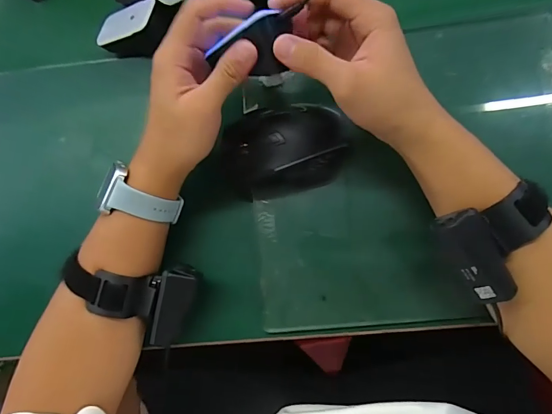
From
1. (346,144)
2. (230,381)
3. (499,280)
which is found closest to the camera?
(499,280)

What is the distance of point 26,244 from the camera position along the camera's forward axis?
0.410m

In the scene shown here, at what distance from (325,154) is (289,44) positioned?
10.6cm

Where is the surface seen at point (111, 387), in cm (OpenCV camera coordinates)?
(-14.0, 15.3, 33.1)

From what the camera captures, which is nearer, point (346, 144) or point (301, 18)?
point (301, 18)

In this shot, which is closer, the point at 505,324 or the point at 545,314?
the point at 545,314

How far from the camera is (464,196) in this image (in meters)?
0.298

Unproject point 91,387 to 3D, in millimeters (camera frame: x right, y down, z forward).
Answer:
(-150, 147, 317)

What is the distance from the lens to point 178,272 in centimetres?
33.0

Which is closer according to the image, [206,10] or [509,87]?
[206,10]

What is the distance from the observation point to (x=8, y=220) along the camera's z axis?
418mm

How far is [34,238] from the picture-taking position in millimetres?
412

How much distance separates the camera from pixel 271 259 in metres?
0.368

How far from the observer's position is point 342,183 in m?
0.375

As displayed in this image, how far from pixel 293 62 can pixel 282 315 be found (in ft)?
0.715

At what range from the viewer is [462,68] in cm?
37.4

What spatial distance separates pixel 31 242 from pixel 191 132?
0.245 metres

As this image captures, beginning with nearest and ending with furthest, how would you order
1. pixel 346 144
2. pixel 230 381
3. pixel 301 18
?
pixel 301 18 < pixel 346 144 < pixel 230 381

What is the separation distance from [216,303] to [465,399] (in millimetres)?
276

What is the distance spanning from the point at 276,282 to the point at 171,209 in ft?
0.384

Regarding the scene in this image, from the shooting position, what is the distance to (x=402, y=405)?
1.293ft

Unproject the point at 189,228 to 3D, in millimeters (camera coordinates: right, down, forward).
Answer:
(-89, 23, 403)

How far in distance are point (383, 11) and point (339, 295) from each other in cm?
23.7
